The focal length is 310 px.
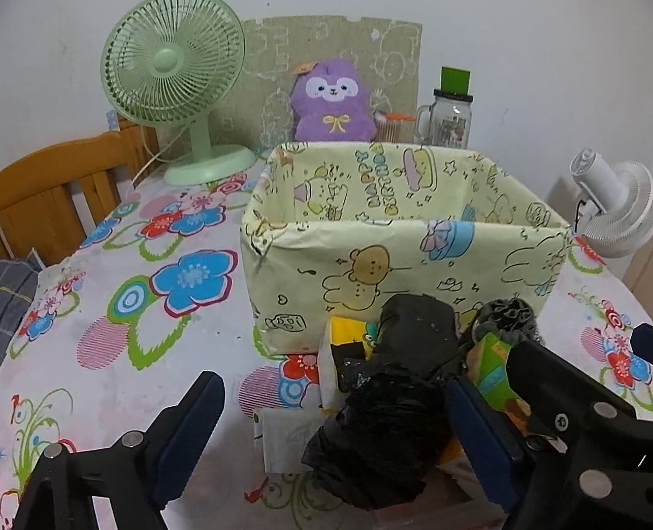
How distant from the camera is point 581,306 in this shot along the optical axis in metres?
0.228

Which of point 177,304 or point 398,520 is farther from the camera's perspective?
point 177,304

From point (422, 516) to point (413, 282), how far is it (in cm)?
12.5

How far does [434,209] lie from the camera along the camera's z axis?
0.292 m

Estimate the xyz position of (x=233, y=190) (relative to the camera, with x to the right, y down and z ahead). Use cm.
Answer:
(-13.6, -11.1, 43.6)

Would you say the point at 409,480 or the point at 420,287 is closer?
the point at 409,480

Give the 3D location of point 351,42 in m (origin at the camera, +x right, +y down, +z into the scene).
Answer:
(0.046, -0.442, 0.502)

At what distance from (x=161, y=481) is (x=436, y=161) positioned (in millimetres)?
297

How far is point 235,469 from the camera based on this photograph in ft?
0.450

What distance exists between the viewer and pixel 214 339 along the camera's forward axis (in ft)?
0.700

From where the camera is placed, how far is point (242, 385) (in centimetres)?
18.2

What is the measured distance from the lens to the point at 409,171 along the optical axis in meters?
0.272

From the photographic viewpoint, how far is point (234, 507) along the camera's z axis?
0.119 meters

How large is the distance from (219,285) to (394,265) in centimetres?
16.8

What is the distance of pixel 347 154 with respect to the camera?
10.40 inches

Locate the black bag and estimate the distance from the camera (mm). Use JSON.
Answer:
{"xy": [382, 418], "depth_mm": 104}

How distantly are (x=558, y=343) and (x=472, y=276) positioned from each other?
0.127 metres
